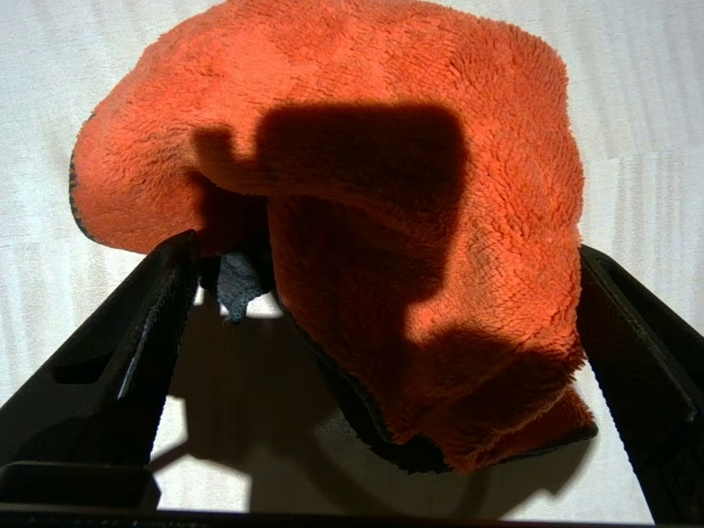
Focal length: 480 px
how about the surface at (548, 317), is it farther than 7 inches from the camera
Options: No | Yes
No
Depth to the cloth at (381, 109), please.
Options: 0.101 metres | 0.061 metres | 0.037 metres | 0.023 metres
0.101 metres
